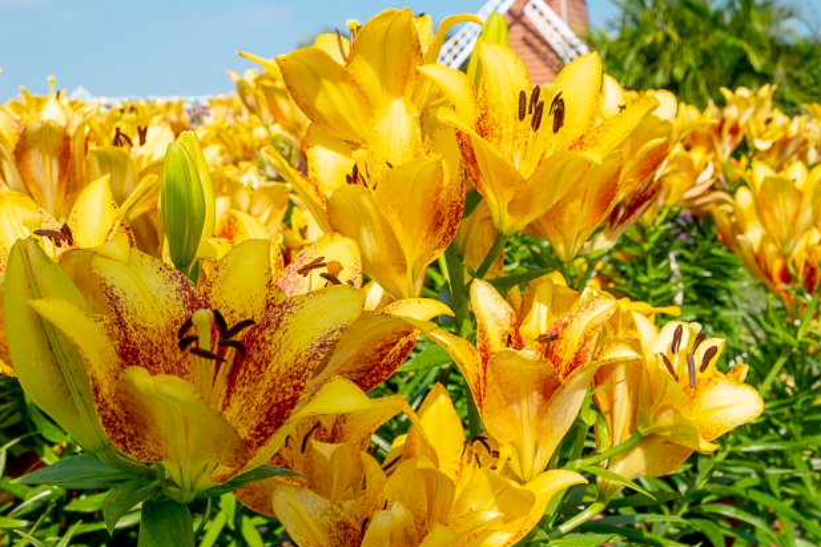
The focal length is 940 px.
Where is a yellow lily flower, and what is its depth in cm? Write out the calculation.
Pixel: (204, 357)
Edge pixels: (28, 304), (363, 394)
Size in the image = sqrt((363 - 28)**2 + (394 - 304)**2) = 347 px
Real size ~ 13.0 cm
Depth = focal length * real size / size in the image = 940 * 13.0 / 347 = 35.2 cm
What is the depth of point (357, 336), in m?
0.36
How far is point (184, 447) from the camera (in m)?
0.34
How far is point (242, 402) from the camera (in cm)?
35.7
